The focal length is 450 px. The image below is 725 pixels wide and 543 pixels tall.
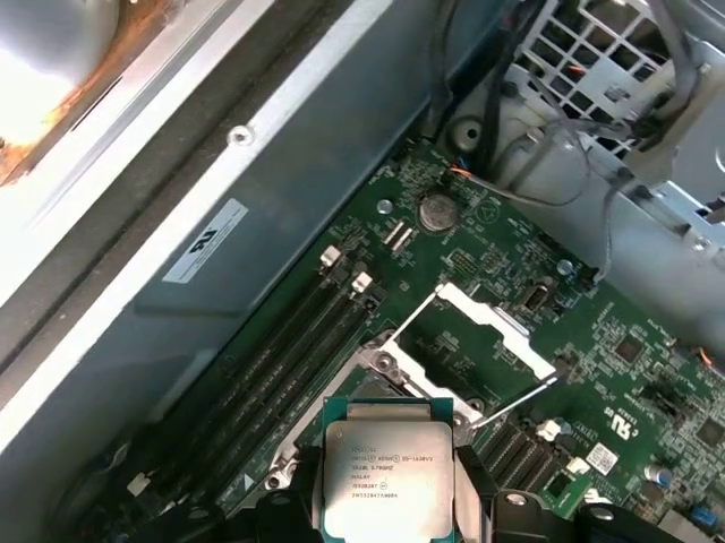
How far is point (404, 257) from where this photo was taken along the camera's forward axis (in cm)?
24.1

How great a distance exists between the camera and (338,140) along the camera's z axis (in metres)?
0.166

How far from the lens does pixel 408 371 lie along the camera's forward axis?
224mm

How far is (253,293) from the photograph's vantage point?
0.718 ft

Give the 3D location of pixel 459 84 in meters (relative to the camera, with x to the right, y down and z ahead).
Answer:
(0.057, -0.114, 0.262)

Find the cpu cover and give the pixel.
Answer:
(494,324)

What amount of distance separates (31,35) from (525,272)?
284 mm

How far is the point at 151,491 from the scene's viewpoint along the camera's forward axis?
21.1 centimetres

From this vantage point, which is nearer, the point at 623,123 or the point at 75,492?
the point at 75,492

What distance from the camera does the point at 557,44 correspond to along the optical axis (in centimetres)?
21.4

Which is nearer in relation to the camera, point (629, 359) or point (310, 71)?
point (310, 71)

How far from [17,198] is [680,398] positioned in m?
0.390

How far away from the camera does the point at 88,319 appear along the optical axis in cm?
8.7

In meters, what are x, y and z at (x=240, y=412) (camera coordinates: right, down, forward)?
(-0.063, 0.070, 0.230)

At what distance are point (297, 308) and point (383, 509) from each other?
11.6 centimetres

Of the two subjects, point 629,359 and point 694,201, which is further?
point 629,359

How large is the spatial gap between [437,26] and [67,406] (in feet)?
0.559

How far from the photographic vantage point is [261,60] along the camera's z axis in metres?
0.091
